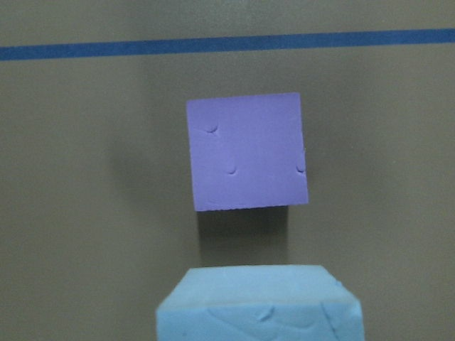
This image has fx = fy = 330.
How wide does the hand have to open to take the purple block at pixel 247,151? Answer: 61 millimetres
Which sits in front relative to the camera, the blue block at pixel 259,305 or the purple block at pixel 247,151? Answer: The blue block
